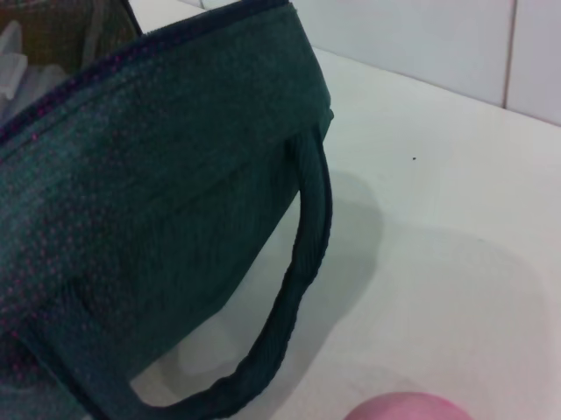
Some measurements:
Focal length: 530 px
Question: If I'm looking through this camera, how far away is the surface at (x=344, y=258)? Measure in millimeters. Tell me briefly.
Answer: In this image, the depth of the surface at (x=344, y=258) is roughly 309mm.

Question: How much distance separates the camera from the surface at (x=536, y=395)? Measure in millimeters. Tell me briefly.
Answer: The distance between the lens and the surface at (x=536, y=395) is 234mm.

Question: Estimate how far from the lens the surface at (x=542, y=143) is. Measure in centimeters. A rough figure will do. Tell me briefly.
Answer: The distance between the lens and the surface at (x=542, y=143) is 35cm.

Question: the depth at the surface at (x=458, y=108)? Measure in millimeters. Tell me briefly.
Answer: The surface at (x=458, y=108) has a depth from the camera of 399mm.

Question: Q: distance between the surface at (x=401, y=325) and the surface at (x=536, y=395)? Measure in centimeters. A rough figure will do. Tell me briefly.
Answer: The vector from the surface at (x=401, y=325) to the surface at (x=536, y=395) has a length of 7cm.

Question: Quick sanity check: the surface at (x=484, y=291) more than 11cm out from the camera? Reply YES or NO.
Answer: YES

